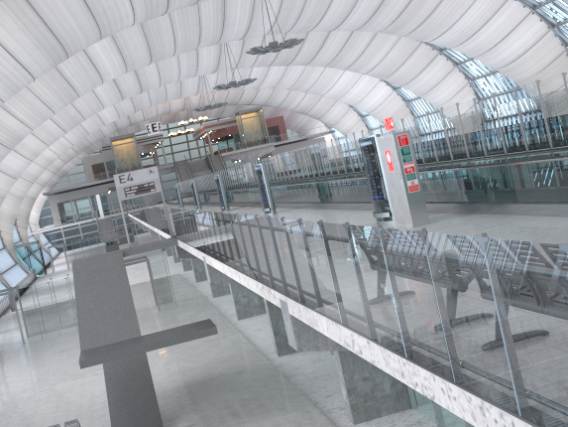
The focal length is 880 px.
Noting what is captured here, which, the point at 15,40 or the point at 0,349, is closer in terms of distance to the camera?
the point at 15,40

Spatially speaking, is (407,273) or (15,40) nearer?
(407,273)

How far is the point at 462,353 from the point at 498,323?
0.73 metres

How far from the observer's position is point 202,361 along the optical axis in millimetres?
33742

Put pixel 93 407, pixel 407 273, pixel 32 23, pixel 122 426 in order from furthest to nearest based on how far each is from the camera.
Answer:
pixel 32 23
pixel 93 407
pixel 122 426
pixel 407 273

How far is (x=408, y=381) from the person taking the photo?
7095 millimetres

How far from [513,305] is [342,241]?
11.1ft

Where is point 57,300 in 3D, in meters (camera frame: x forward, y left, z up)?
(49.53, 12.64, -4.83)

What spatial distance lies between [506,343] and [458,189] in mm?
12631

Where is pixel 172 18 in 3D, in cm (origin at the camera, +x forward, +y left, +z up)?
(5992, 764, 1341)

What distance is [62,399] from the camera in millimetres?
32614

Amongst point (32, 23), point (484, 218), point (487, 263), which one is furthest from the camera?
point (32, 23)

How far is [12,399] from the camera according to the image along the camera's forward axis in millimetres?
34683

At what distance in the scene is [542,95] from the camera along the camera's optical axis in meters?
16.4

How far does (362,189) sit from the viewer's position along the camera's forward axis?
940 inches

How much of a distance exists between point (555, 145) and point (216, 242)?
699cm

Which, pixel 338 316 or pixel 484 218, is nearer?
pixel 338 316

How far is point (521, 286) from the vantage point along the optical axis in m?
4.63

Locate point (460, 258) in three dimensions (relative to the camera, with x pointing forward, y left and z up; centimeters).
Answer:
(537, -108, -27)

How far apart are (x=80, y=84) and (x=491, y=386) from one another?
60.0 m

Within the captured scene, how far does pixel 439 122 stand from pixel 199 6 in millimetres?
41290

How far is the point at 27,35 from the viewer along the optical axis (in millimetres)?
41656

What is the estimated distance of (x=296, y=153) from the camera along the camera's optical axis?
37.6 m
